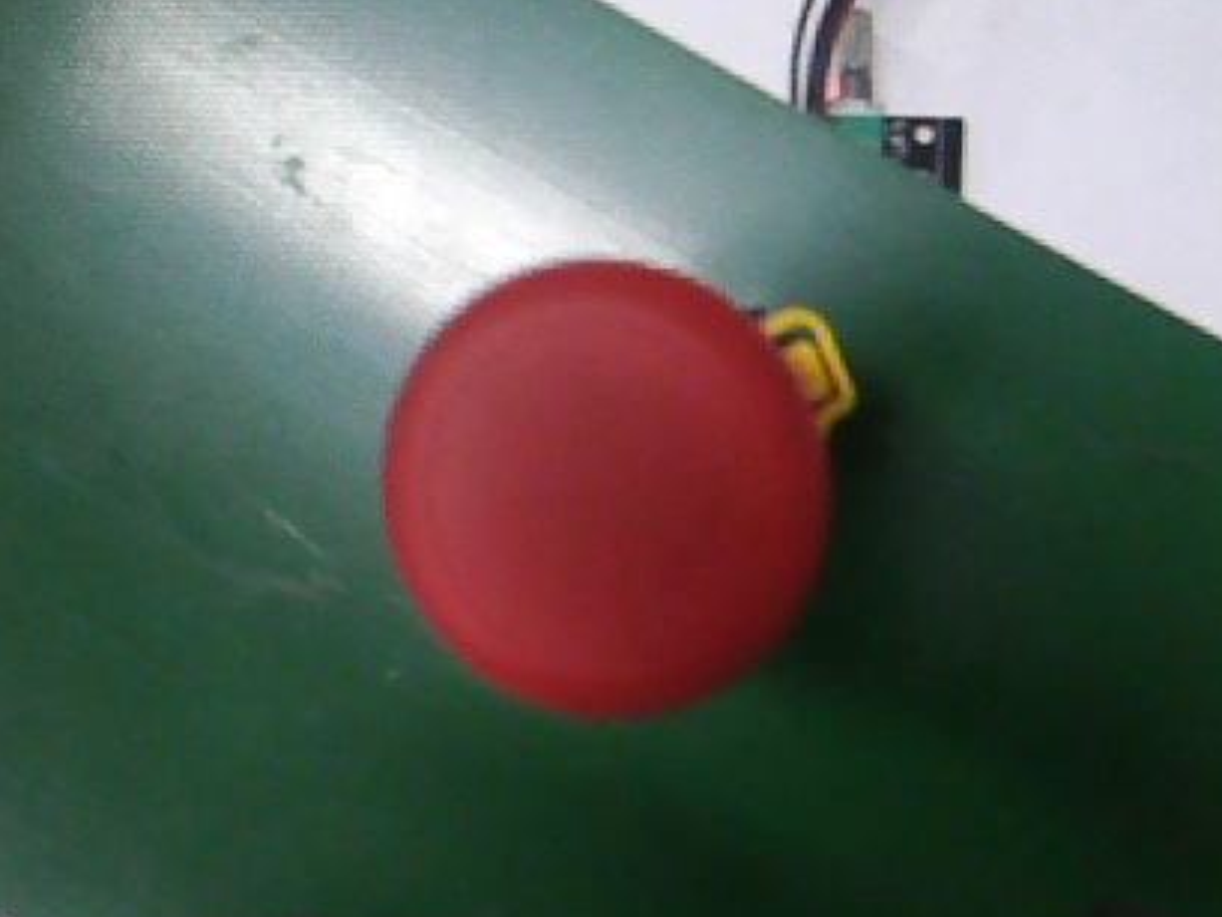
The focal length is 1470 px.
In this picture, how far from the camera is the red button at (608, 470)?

Roughly 9.2 centimeters.

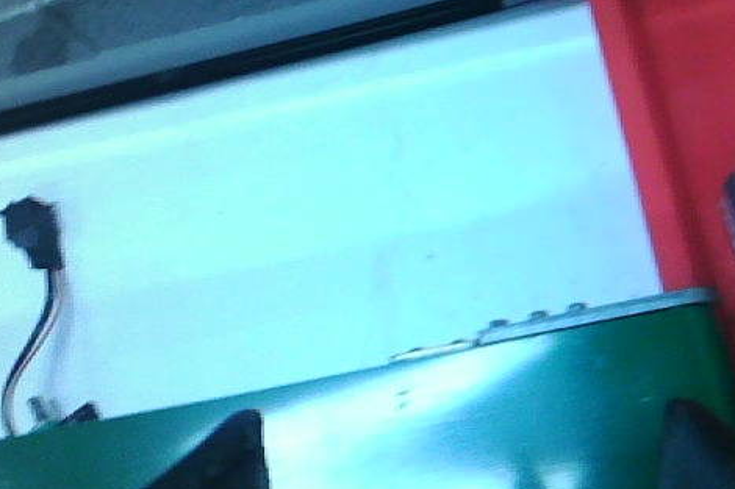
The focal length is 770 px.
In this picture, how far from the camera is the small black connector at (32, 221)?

Roughly 38.5 centimeters.

